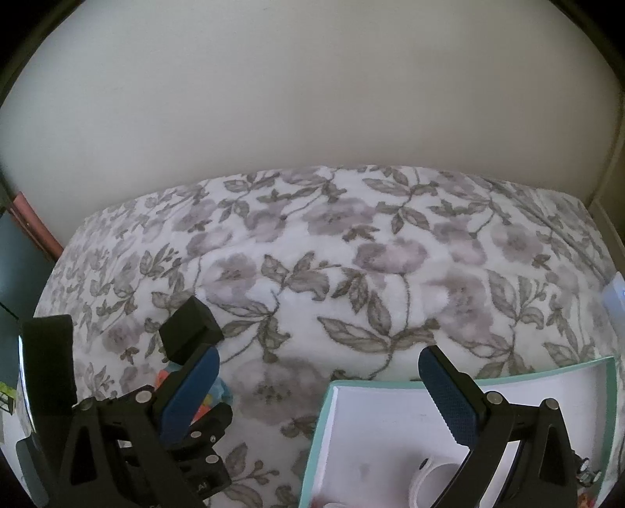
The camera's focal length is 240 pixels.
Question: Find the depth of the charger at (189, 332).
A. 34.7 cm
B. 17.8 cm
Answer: B

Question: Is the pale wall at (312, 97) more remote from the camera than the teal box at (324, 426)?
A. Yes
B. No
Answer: A

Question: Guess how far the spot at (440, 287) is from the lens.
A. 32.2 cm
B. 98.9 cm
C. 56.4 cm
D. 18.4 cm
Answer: D

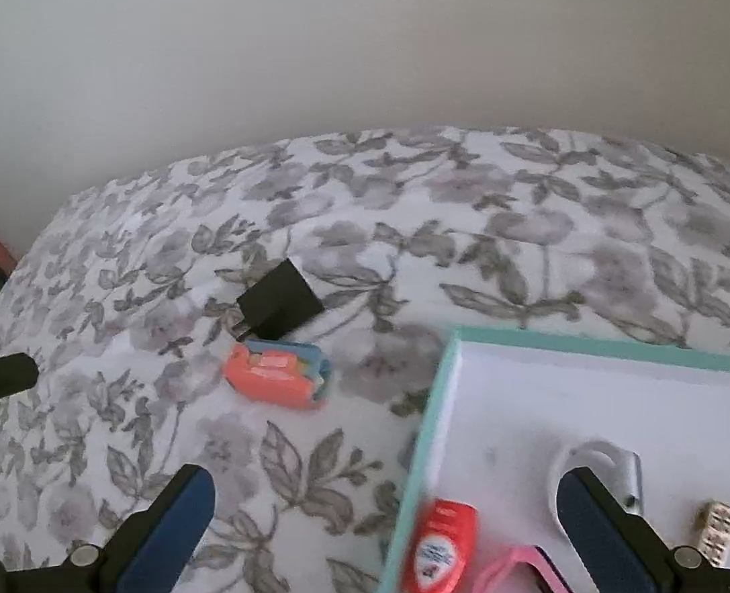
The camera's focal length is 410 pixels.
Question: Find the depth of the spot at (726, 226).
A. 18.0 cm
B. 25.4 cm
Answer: B

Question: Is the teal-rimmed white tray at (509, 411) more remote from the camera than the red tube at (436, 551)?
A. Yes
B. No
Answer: A

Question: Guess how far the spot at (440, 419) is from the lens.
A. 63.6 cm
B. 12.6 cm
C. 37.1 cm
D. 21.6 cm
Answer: D

